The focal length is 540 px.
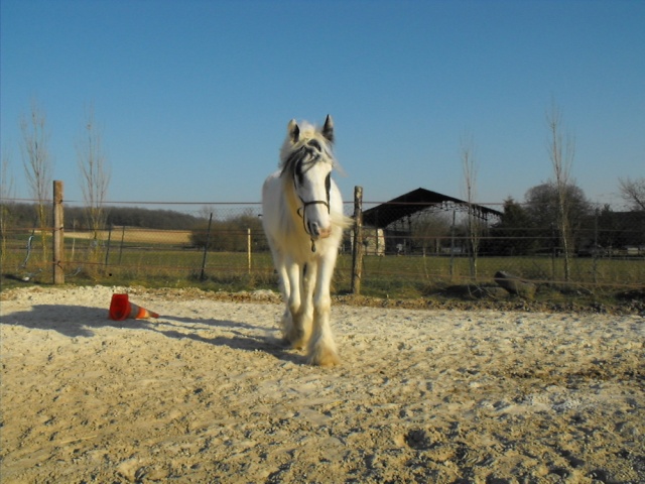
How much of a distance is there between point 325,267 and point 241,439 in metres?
2.57

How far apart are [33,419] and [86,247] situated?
12.1 meters

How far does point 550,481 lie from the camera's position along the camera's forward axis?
8.87 ft

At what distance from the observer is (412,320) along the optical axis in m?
8.01

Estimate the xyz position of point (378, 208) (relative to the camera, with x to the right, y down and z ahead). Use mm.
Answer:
(1475, -890, 14250)

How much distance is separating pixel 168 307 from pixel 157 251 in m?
6.32

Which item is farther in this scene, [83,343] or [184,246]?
[184,246]

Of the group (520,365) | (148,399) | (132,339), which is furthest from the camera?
(132,339)

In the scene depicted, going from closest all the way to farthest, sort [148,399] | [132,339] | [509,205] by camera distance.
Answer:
[148,399], [132,339], [509,205]

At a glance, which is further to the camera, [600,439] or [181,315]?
[181,315]

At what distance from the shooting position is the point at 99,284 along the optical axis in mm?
11992

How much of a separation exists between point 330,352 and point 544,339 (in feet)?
9.24

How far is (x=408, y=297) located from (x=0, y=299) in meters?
7.57

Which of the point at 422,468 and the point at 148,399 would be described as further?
the point at 148,399

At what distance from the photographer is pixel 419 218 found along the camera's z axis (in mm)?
13695

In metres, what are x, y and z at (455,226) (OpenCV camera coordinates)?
(3.24, -0.38, 13.23)

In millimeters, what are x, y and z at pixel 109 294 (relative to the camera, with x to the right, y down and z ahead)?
(-4073, 1011, 10328)

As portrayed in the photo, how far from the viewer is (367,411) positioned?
3803 mm

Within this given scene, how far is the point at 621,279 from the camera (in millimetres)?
10867

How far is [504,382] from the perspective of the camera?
4.55 metres

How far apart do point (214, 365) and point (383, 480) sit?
277 centimetres

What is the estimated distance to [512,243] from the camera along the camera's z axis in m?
12.9

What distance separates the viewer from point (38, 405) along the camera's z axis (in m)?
4.16
